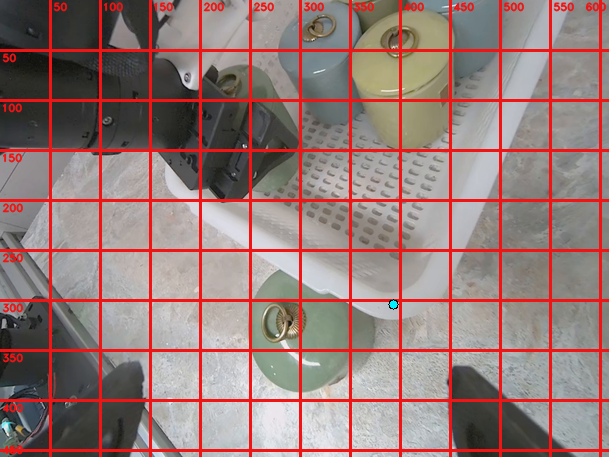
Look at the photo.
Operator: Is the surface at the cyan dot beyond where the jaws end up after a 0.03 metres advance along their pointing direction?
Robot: Yes.
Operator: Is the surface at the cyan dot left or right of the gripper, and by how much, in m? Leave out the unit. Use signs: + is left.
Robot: -0.06
